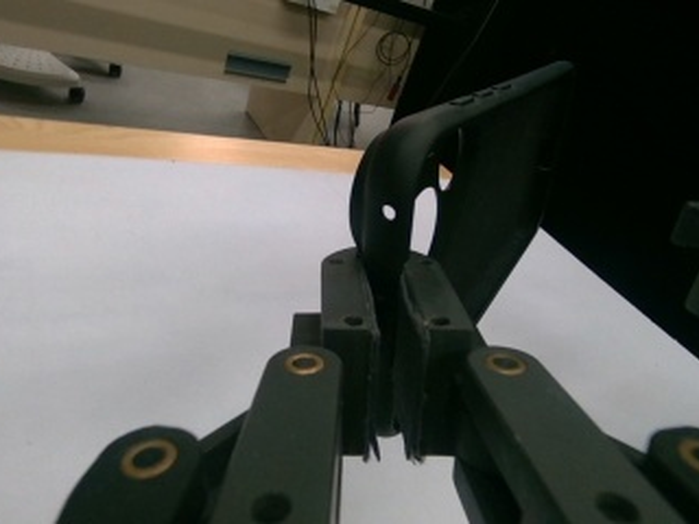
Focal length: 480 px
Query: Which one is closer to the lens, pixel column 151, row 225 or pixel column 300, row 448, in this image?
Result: Pixel column 300, row 448.
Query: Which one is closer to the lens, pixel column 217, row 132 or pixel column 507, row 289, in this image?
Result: Pixel column 507, row 289.
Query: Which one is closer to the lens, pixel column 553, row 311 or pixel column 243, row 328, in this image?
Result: Pixel column 243, row 328.
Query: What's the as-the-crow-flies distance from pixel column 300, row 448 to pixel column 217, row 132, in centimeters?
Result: 192.4 cm.
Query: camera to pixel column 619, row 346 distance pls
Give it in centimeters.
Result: 40.9 cm.
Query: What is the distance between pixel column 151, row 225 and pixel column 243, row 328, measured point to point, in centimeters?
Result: 10.5 cm.
